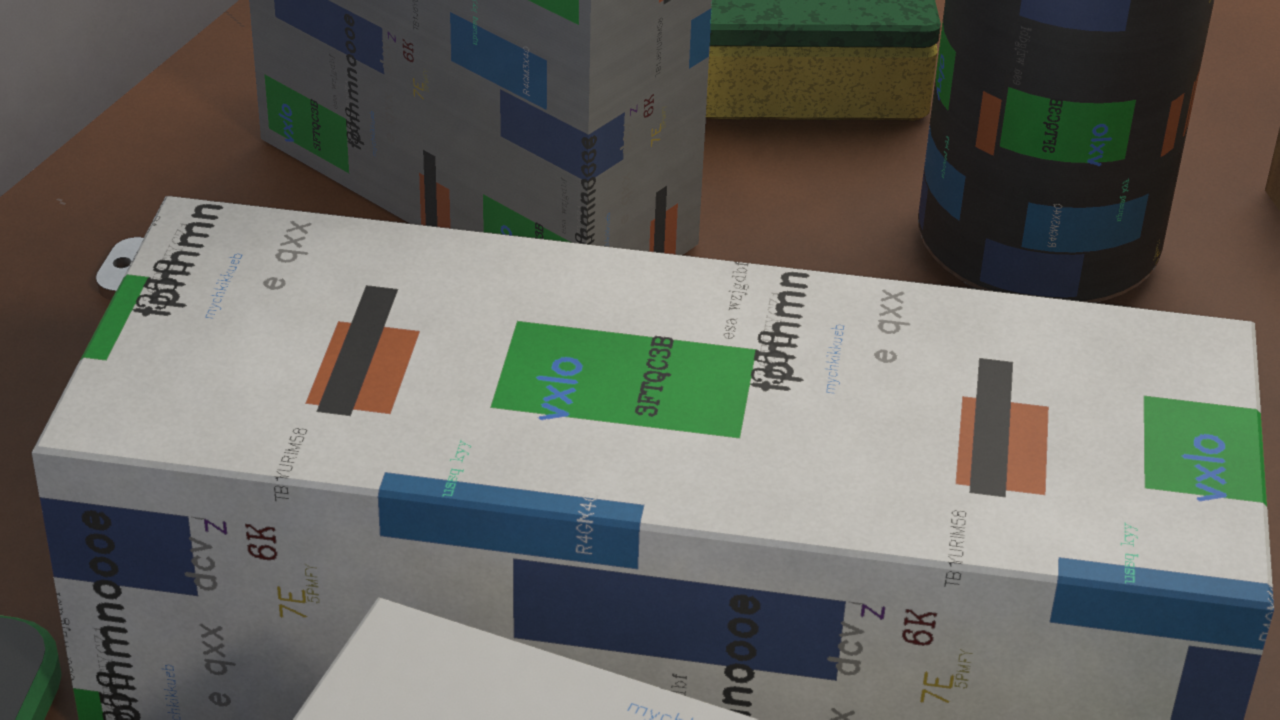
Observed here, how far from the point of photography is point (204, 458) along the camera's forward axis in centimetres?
37.6

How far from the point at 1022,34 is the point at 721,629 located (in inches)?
6.07

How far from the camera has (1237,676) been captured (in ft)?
1.206

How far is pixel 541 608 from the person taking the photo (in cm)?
38.1

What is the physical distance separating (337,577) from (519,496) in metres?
0.035

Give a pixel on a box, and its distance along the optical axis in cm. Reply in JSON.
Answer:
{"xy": [649, 478], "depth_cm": 37.5}

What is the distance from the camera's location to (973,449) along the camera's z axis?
382 millimetres

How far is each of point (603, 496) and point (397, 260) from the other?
6.8cm

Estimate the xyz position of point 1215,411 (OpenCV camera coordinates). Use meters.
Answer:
(0.093, 0.008, 0.391)

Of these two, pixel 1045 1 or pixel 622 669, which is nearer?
pixel 622 669

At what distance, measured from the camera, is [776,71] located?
1.827 feet

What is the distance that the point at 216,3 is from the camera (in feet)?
4.026

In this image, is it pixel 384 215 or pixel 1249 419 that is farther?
pixel 384 215

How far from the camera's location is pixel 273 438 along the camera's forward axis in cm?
38.0

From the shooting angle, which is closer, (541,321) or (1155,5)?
(541,321)

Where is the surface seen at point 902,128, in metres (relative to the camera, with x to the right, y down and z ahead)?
(0.061, -0.054, 0.566)

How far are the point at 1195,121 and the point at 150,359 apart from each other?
28.1 centimetres

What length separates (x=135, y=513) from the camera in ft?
1.252
